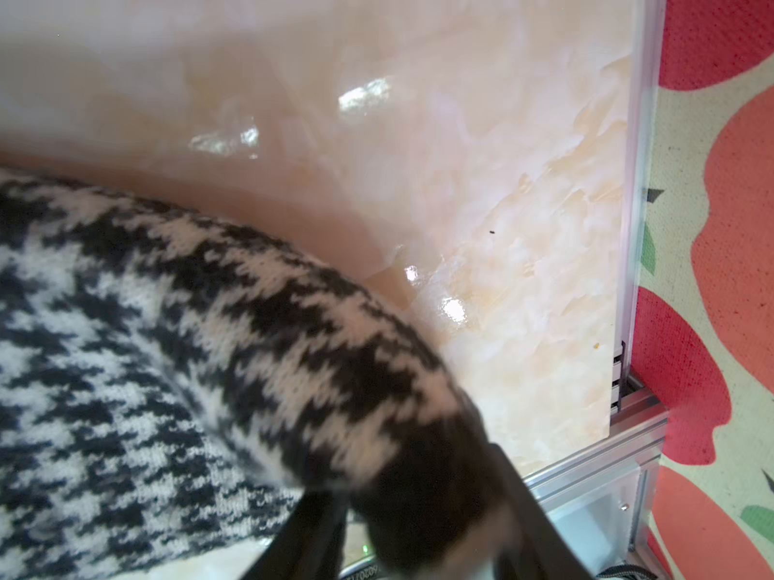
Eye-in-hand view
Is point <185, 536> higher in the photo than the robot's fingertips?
No.
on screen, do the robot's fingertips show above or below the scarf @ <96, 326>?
The robot's fingertips appear below the scarf @ <96, 326> in the camera image.
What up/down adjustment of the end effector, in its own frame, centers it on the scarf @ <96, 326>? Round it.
You'd move 3 cm up.
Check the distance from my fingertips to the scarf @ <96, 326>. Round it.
About 11 cm straight-line.
